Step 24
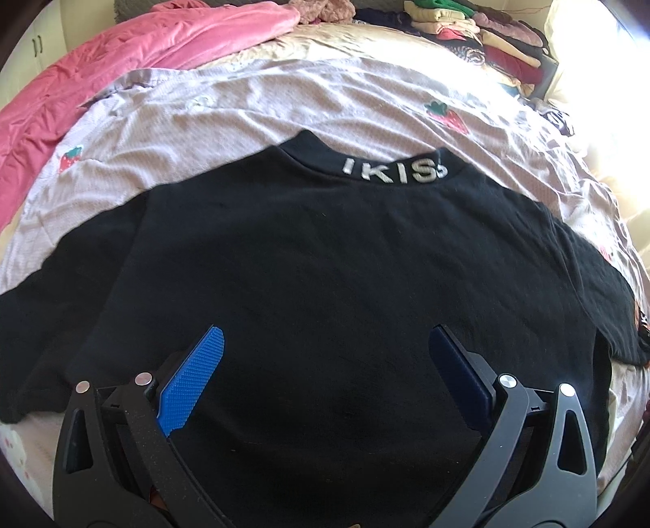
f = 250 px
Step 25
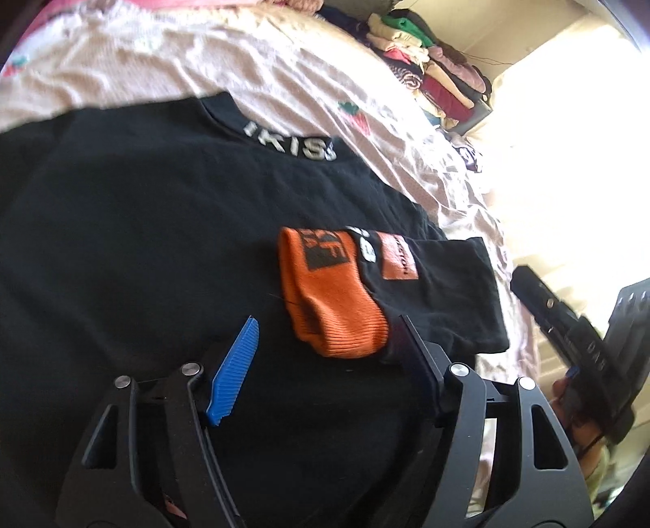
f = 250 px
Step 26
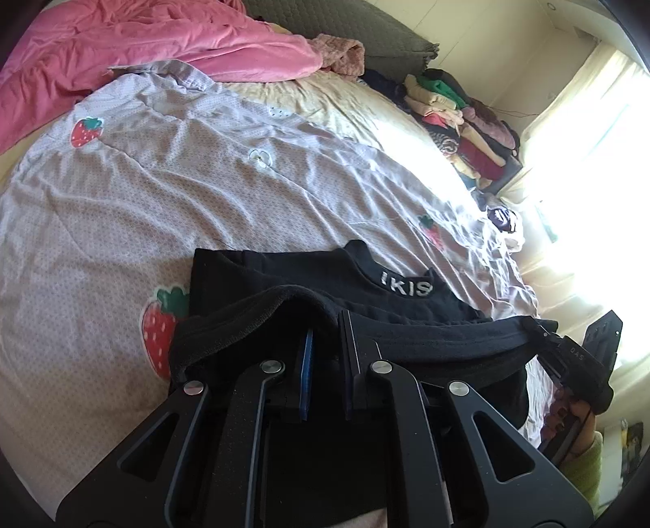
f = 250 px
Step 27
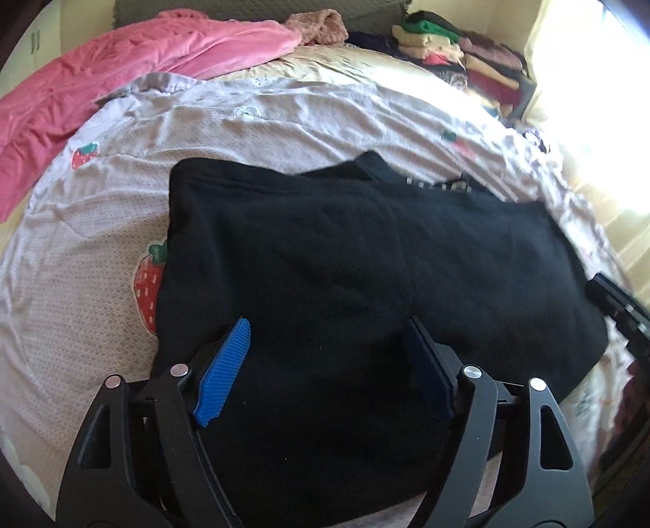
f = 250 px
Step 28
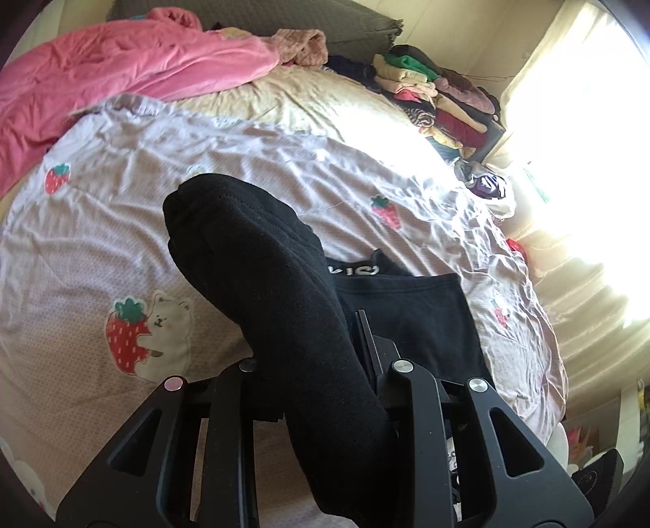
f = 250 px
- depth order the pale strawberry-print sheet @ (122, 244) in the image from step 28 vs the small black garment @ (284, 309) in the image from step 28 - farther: the pale strawberry-print sheet
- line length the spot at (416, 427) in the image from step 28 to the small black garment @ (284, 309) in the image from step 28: 5.2 cm
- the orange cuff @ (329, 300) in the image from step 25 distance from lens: 14.3 cm
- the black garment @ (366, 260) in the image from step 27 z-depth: 14.0 cm
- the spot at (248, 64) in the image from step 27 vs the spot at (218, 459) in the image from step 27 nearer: the spot at (218, 459) in the image from step 27
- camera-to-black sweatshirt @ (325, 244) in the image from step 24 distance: 14.4 cm
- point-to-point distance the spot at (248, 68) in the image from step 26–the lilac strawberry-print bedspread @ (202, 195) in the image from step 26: 51.0 cm
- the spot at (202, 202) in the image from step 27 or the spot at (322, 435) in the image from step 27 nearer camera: the spot at (322, 435) in the image from step 27
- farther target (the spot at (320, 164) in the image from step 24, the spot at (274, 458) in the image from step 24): the spot at (320, 164) in the image from step 24
